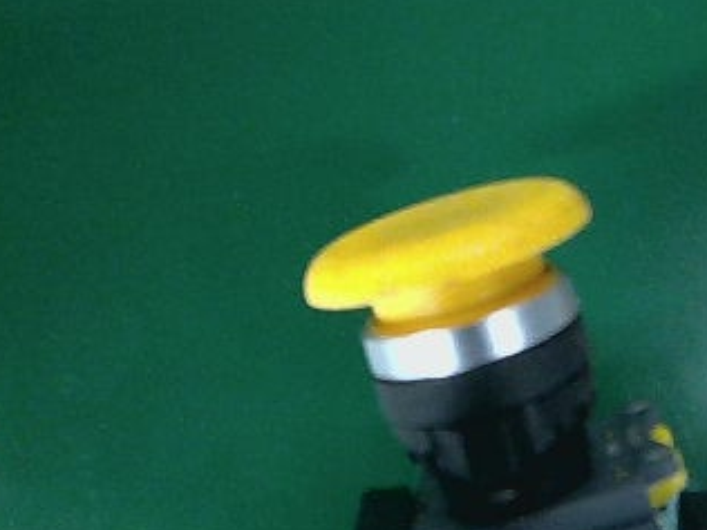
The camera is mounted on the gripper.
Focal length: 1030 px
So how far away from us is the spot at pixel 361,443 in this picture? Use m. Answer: 0.185
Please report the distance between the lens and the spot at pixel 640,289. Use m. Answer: 0.177
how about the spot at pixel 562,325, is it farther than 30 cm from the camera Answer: No.
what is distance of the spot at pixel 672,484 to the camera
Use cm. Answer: 14.6
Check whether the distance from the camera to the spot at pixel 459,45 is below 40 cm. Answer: Yes.
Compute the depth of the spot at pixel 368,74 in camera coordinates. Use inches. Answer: 7.0
